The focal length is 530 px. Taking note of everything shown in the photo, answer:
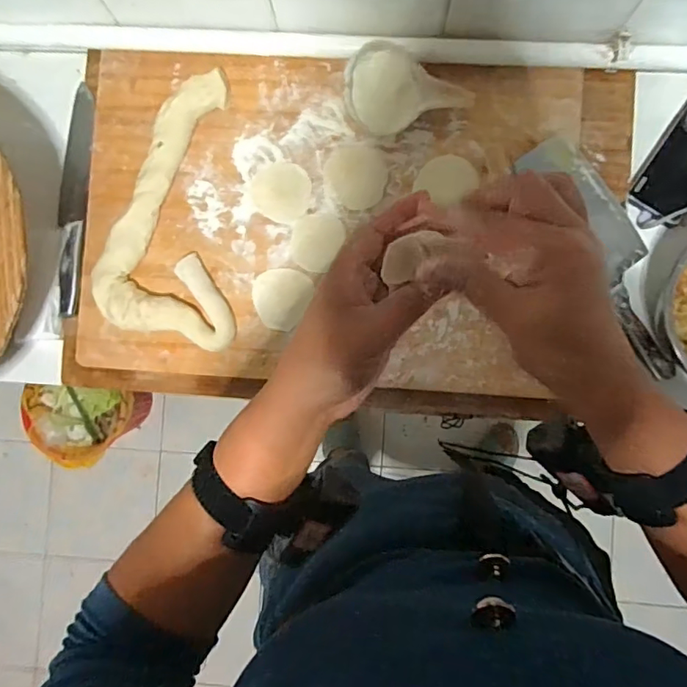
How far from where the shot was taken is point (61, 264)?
650 millimetres

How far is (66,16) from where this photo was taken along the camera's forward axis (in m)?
0.65

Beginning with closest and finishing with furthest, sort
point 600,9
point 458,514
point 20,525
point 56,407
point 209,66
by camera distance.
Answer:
point 458,514
point 600,9
point 209,66
point 56,407
point 20,525

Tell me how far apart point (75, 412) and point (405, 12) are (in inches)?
41.66

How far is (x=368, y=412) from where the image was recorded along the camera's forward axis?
1355mm

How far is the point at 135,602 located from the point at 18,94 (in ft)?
2.26

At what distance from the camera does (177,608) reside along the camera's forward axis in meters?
0.31

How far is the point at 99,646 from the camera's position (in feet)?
0.99

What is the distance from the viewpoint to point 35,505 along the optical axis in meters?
1.37

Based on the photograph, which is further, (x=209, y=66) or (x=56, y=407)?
(x=56, y=407)

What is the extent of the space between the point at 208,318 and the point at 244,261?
0.08 metres

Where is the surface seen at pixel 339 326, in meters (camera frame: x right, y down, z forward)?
(-0.002, -0.009, 0.292)

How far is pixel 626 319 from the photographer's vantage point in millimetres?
608

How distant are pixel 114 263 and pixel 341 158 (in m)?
0.30

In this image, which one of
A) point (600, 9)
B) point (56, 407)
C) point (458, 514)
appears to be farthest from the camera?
point (56, 407)

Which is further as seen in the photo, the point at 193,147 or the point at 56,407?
the point at 56,407

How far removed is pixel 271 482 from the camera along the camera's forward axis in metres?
0.32

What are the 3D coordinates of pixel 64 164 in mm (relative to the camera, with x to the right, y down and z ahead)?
(-356, -228, 672)

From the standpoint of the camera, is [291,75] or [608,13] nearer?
[608,13]

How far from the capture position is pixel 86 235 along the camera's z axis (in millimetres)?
649

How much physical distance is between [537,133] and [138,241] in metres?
0.49

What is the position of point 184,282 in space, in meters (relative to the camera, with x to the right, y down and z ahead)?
(-0.190, -0.073, 0.630)

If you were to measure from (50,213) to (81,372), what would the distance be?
0.672ft
